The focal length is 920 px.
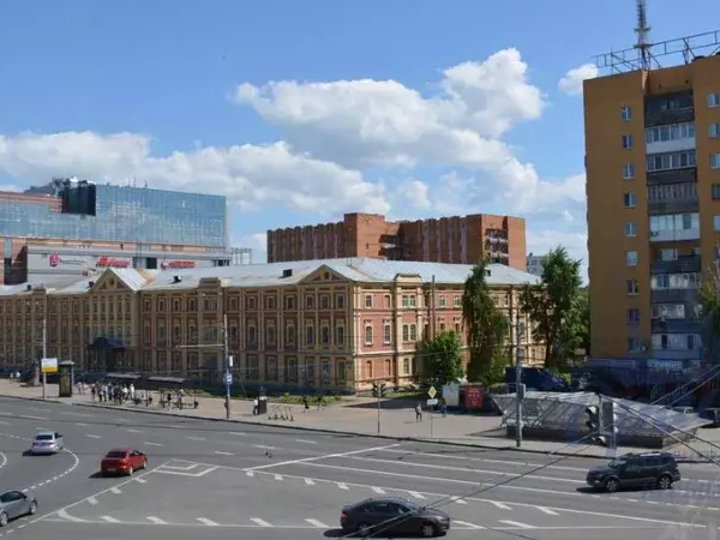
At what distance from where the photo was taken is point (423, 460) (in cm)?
4907

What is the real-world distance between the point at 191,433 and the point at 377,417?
14.7m

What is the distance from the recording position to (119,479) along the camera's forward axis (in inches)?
1750

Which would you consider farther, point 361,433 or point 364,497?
point 361,433

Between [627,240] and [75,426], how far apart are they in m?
45.6

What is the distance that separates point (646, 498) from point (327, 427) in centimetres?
3027

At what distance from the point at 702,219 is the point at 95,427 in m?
48.5

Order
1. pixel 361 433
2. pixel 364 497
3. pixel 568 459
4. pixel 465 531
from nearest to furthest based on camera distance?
pixel 465 531 < pixel 364 497 < pixel 568 459 < pixel 361 433

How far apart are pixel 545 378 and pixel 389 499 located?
1747 inches

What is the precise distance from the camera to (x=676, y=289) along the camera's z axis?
7308 cm

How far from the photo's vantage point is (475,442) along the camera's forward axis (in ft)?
183

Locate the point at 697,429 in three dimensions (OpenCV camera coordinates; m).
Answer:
(20.12, 9.46, 55.47)

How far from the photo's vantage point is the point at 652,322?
243ft

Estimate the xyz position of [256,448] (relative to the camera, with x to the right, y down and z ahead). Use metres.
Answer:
(-6.14, 10.52, 54.86)

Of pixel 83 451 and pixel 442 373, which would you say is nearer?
pixel 83 451

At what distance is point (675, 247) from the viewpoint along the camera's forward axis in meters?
73.4

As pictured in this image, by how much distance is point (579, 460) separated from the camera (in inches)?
1918

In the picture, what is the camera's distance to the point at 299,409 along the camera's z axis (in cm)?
7587

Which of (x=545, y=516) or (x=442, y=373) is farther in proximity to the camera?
(x=442, y=373)

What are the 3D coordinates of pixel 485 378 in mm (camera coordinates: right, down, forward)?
(10555, 9127, 78114)

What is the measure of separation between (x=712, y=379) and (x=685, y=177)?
18.1m

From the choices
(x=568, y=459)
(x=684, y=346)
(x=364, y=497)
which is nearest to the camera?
(x=364, y=497)

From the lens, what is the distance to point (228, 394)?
235 feet
